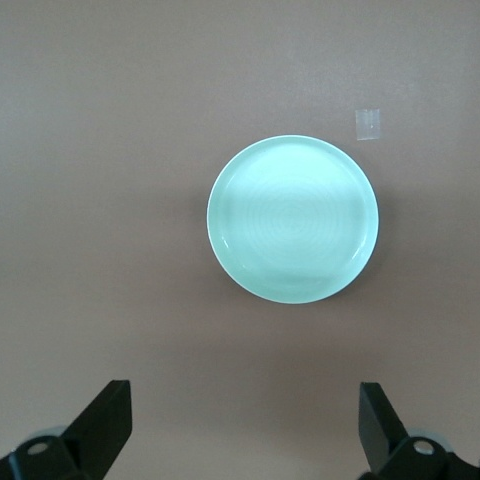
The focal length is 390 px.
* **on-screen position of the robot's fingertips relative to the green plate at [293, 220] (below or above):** below
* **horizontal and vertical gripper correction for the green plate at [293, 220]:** right by 35 mm, up by 65 mm
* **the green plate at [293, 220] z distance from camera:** 434 mm
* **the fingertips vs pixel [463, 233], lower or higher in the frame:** lower
